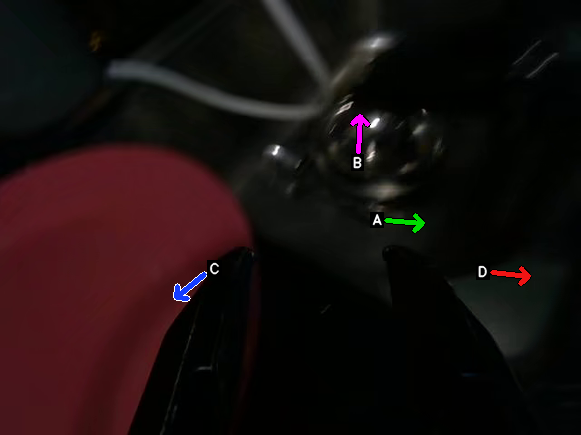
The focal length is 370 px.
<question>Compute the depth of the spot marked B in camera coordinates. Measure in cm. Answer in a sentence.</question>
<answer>The spot marked B is at a depth of 46.8 cm.</answer>
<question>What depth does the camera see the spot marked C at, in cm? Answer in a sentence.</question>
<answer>By my estimate, the spot marked C is 16.2 cm from the camera.</answer>
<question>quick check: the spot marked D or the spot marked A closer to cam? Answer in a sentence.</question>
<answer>Between the spot marked D and the spot marked A, the one more in the foreground is the spot marked D.</answer>
